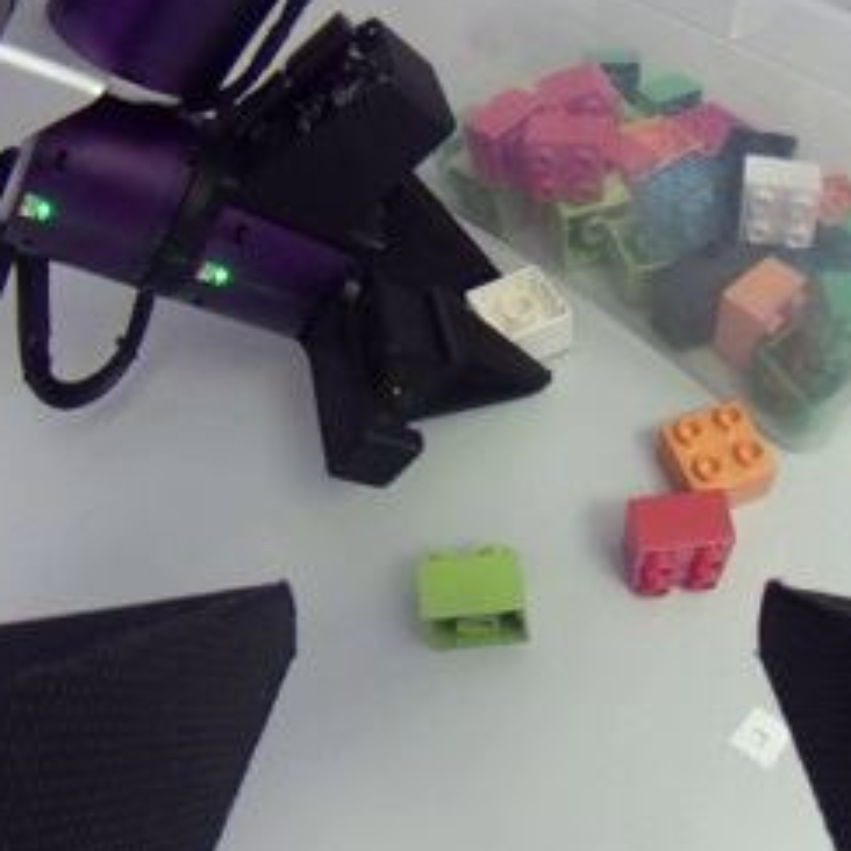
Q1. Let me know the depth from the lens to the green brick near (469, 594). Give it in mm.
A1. About 229 millimeters

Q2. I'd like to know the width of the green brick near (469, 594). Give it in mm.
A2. About 33 millimeters

